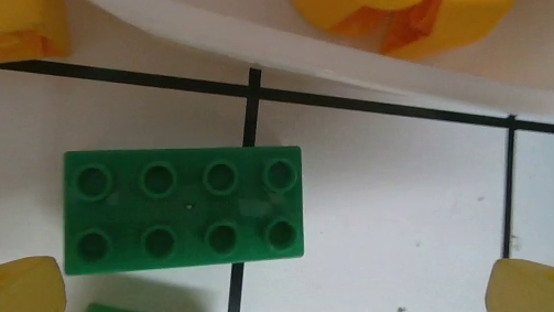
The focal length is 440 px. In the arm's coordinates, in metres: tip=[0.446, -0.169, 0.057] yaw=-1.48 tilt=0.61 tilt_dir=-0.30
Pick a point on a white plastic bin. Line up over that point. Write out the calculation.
White plastic bin: at (195, 31)
Spot straight below the gripper: (250, 255)
Offset right in the picture ≈ -0.019 m
Offset up in the picture ≈ 0.048 m
Picture right, in the arm's axes = (cos(yaw), sin(yaw)) = (cos(-1.48), sin(-1.48)) = (0.091, -0.996)
Picture up, in the arm's axes = (-sin(yaw), cos(yaw)) = (0.996, 0.091)
Move = offset right × picture right + offset up × picture up = -0.019 × (0.091, -0.996) + 0.048 × (0.996, 0.091) = (0.046, 0.023) m
Target = tip + move = (0.446, -0.169) + (0.046, 0.023) = (0.492, -0.146) m
Length of the move = √(0.046² + 0.023²) = 0.051 m
Lined up to begin with (within 0.02 m)? 0.051 ≥ 0.02, so no
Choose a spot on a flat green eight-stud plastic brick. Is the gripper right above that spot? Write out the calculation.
Flat green eight-stud plastic brick: at (183, 210)
Spot straight below the gripper: (250, 255)
Offset right in the picture ≈ -0.018 m
Offset up in the picture ≈ 0.014 m
Picture right, in the arm's axes = (cos(yaw), sin(yaw)) = (cos(-1.48), sin(-1.48)) = (0.091, -0.996)
Picture up, in the arm's axes = (-sin(yaw), cos(yaw)) = (0.996, 0.091)
Move = offset right × picture right + offset up × picture up = -0.018 × (0.091, -0.996) + 0.014 × (0.996, 0.091) = (0.012, 0.019) m
Target = tip + move = (0.446, -0.169) + (0.012, 0.019) = (0.458, -0.150) m
Length of the move = √(0.012² + 0.019²) = 0.022 m
Lined up (within 0.02 m)? 0.022 ≥ 0.02, so no
